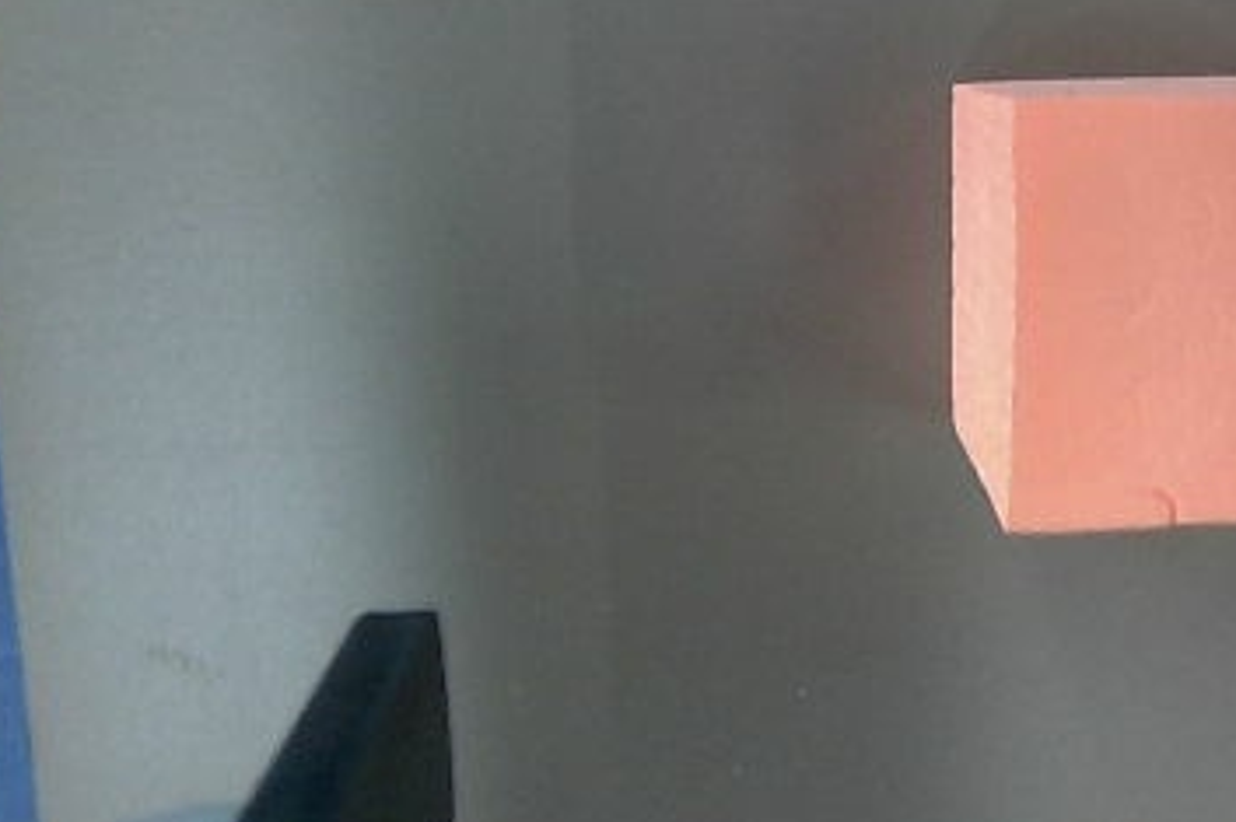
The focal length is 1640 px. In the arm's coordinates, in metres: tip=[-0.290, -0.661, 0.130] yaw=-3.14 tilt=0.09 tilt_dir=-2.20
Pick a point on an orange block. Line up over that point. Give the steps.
Orange block: at (1195, 260)
Going straight down, the gripper lands at: (861, 377)
Gap right in the picture ≈ 0.043 m
Gap up in the picture ≈ 0.028 m
Picture right, in the arm's axes = (cos(yaw), sin(yaw)) = (cos(-3.14), sin(-3.14)) = (-1.000, -0.002)
Picture up, in the arm's axes = (-sin(yaw), cos(yaw)) = (0.002, -1.000)
Move = gap right · picture right + gap up · picture up = 0.043 · (-1.000, -0.002) + 0.028 · (0.002, -1.000) = (-0.043, -0.028) m
New position = tip + move = (-0.290, -0.661) + (-0.043, -0.028) = (-0.333, -0.689) m
Length of the move = √((-0.043)² + (-0.028)²) = 0.051 m
Already lined up (within 0.02 m)? 0.051 ≥ 0.02, so no
